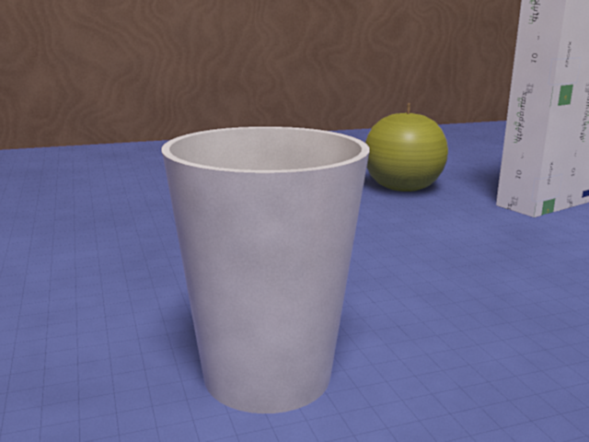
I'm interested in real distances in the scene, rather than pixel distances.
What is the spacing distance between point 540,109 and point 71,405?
41.8cm

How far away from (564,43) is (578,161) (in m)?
0.112

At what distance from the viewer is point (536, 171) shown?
0.522m

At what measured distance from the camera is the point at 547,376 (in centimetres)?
30.4

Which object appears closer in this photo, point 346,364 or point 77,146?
point 346,364

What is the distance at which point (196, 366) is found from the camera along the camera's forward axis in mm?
310

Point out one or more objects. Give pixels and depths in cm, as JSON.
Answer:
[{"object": "cup", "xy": [266, 256], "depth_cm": 23.9}]

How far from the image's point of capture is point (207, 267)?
250 mm

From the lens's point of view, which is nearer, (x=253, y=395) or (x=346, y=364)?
(x=253, y=395)

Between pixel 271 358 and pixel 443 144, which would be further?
pixel 443 144

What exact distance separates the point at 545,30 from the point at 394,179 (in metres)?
0.176

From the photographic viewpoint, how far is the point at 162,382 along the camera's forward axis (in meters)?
0.296

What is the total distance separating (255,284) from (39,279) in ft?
0.723

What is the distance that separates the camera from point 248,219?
0.763ft

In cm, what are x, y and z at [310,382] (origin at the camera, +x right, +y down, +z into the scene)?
(0.7, 7.2, 27.5)

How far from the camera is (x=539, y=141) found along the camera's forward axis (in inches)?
20.22

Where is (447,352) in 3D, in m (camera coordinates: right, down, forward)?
(0.080, 0.069, 0.324)

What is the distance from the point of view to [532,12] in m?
0.498
